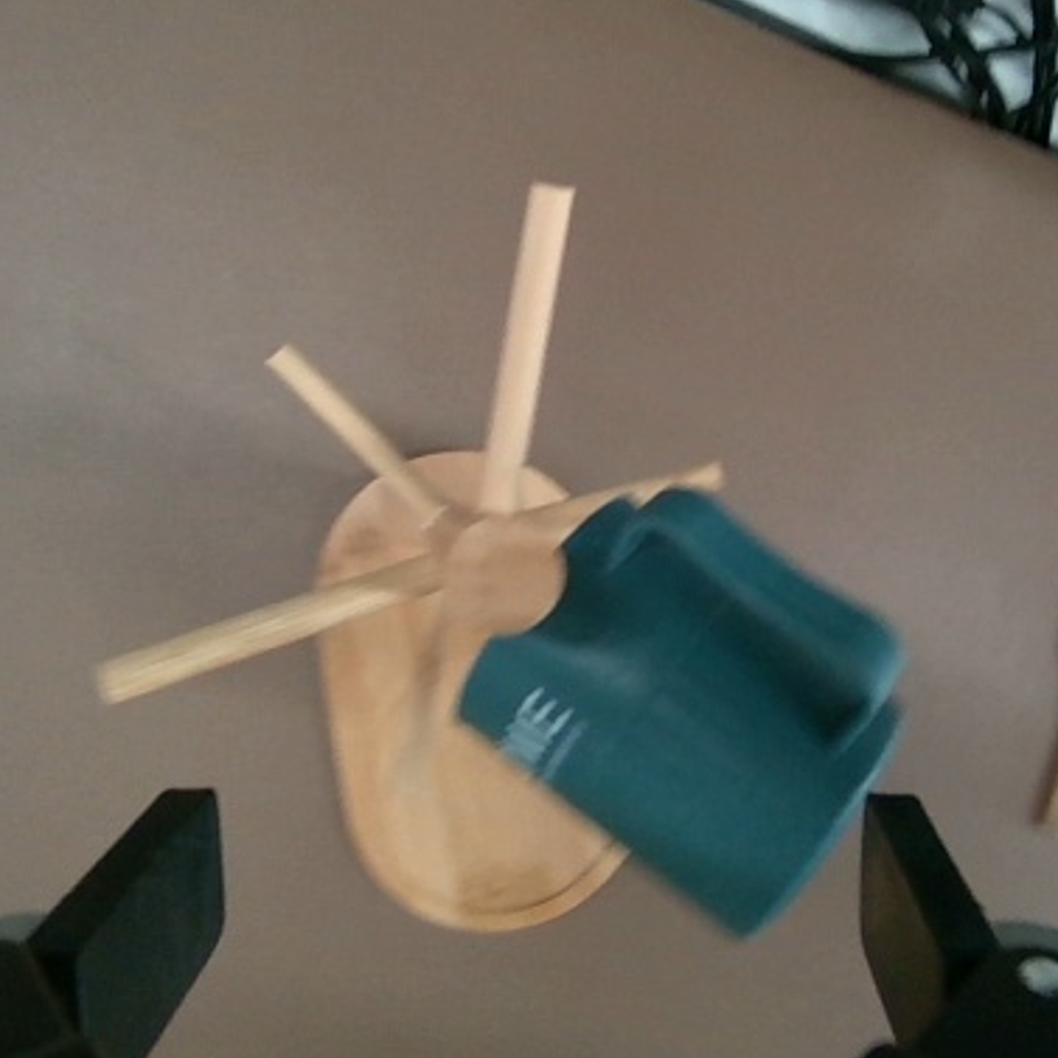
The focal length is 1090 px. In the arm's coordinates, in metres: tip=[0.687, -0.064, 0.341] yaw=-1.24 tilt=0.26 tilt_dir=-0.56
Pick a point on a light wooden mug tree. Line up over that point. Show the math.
Light wooden mug tree: at (442, 559)
Spot straight below the gripper: (480, 730)
Offset right in the image ≈ -0.010 m
Offset up in the image ≈ 0.042 m
Image right, in the arm's axes = (cos(yaw), sin(yaw)) = (cos(-1.24), sin(-1.24)) = (0.325, -0.946)
Image up, in the arm's axes = (-sin(yaw), cos(yaw)) = (0.946, 0.325)
Move = offset right × image right + offset up × image up = -0.010 × (0.325, -0.946) + 0.042 × (0.946, 0.325) = (0.036, 0.023) m
Goal = tip + move = (0.687, -0.064) + (0.036, 0.023) = (0.723, -0.041) m
Length of the move = √(0.036² + 0.023²) = 0.043 m
Lined up to begin with (within 0.02 m)? 0.043 ≥ 0.02, so no
